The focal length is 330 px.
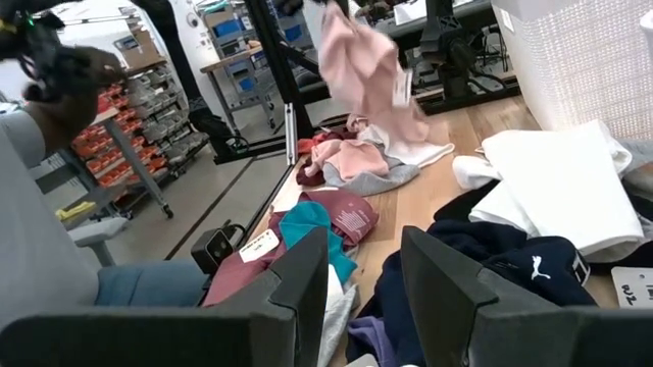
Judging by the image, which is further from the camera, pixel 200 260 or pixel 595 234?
pixel 200 260

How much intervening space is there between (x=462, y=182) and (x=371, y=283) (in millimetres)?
177

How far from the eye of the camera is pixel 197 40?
162.78 inches

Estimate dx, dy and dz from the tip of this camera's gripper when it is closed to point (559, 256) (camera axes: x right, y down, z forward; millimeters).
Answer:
(138, 27, 103)

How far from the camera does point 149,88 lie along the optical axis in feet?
11.929

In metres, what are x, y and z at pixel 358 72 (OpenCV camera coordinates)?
(0.042, -0.172, 0.504)

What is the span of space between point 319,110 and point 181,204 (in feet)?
8.452

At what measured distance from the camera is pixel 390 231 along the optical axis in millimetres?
417

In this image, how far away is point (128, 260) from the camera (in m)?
2.443

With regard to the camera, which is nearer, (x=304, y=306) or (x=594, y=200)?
(x=304, y=306)

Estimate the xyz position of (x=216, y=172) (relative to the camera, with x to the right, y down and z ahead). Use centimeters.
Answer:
(-124.7, -14.2, 360.4)

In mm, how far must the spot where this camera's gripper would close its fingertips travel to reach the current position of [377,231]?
323

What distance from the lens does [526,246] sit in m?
0.231

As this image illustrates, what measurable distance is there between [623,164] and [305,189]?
442mm

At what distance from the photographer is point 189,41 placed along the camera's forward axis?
4070 mm

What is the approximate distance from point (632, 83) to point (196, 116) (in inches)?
32.21

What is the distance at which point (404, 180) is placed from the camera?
502 mm

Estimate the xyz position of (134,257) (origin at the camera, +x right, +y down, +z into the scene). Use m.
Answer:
(-1.476, 0.538, 2.456)

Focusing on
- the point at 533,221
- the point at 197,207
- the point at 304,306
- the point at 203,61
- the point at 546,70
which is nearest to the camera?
the point at 304,306

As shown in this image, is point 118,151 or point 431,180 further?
point 118,151

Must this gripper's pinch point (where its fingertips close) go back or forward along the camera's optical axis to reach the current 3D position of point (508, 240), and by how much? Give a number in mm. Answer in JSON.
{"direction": "forward", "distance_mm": 180}

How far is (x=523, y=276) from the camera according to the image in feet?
0.686

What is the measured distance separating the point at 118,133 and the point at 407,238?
10.442 feet

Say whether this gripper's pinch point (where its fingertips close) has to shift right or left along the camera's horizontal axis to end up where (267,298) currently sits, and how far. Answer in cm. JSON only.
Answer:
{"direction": "left", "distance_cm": 2.2}

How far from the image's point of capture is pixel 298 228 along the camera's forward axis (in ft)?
1.325

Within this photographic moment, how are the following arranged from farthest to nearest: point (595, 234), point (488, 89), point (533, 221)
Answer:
1. point (488, 89)
2. point (533, 221)
3. point (595, 234)

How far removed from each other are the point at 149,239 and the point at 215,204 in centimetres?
58.2
